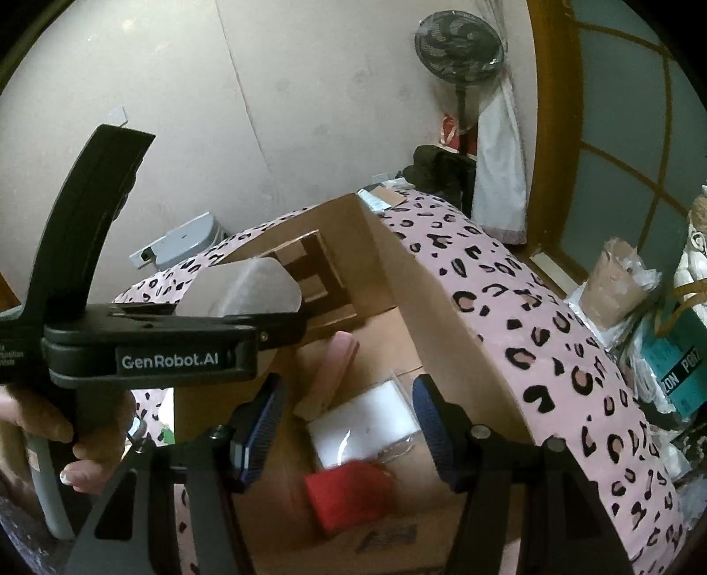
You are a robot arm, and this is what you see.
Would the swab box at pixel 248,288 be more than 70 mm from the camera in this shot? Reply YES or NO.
YES
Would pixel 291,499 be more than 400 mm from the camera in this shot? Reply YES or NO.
NO
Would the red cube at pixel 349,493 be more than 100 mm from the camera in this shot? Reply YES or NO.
YES
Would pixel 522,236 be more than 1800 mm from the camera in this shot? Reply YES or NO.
NO
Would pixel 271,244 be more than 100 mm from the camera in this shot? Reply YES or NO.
YES
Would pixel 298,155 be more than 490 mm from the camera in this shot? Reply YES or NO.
YES
